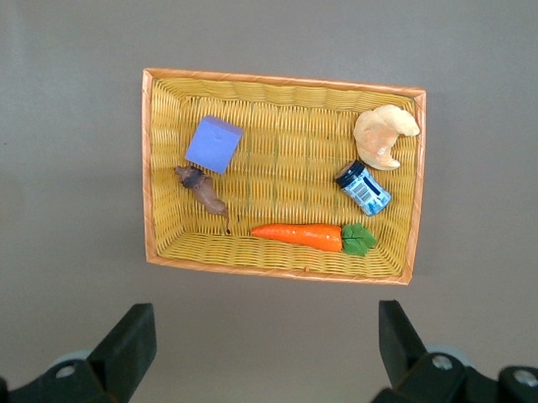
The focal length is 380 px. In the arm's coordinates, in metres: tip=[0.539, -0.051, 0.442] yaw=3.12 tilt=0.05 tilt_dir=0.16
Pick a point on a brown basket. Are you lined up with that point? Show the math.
Brown basket: pixel (296, 143)
Spot straight below the gripper: (297, 172)
Offset right in the picture ~ -0.001 m
Offset up in the picture ~ 0.045 m
Picture right, in the arm's axes = (cos(yaw), sin(yaw)) = (cos(3.12), sin(3.12)) = (-1.000, 0.022)
Picture up, in the arm's axes = (-sin(yaw), cos(yaw)) = (-0.022, -1.000)
Move = offset right * picture right + offset up * picture up = -0.001 * (-1.000, 0.022) + 0.045 * (-0.022, -1.000) = (0.000, -0.045) m
Target = tip + move = (0.539, -0.051) + (0.000, -0.045) = (0.539, -0.096) m
Distance to move = sqrt(0.000**2 + (-0.045)**2) = 0.045 m
Lined up (within 0.02 m)? 0.045 >= 0.02, so no
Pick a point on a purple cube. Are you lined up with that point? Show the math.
Purple cube: pixel (215, 140)
Spot straight below the gripper: (297, 172)
Offset right in the picture ~ -0.111 m
Offset up in the picture ~ 0.054 m
Picture right, in the arm's axes = (cos(yaw), sin(yaw)) = (cos(3.12), sin(3.12)) = (-1.000, 0.022)
Picture up, in the arm's axes = (-sin(yaw), cos(yaw)) = (-0.022, -1.000)
Move = offset right * picture right + offset up * picture up = -0.111 * (-1.000, 0.022) + 0.054 * (-0.022, -1.000) = (0.110, -0.056) m
Target = tip + move = (0.539, -0.051) + (0.110, -0.056) = (0.649, -0.107) m
Distance to move = sqrt(0.110**2 + (-0.056)**2) = 0.123 m
Lined up (within 0.02 m)? 0.123 >= 0.02, so no
